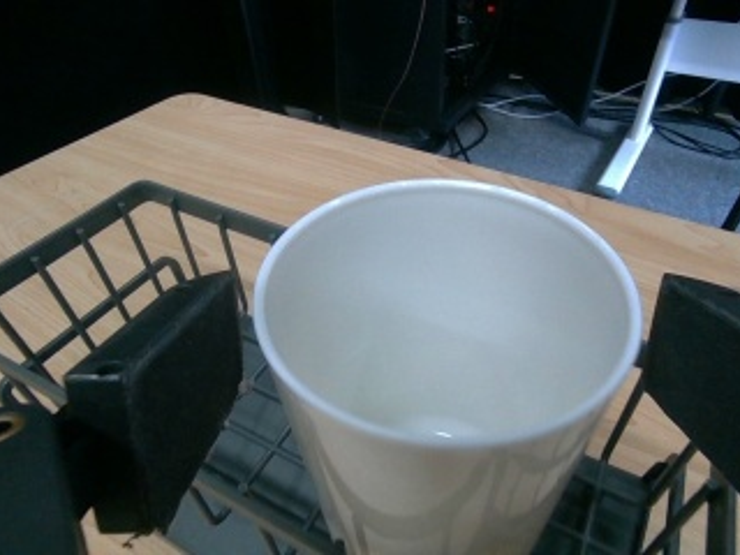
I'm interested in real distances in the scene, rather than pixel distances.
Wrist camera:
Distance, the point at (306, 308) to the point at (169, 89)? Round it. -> 1.4 m
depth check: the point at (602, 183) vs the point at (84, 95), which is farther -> the point at (602, 183)
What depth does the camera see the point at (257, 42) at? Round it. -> 1.4 m
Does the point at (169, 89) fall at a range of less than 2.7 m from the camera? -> yes
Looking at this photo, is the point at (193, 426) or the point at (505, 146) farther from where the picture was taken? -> the point at (505, 146)
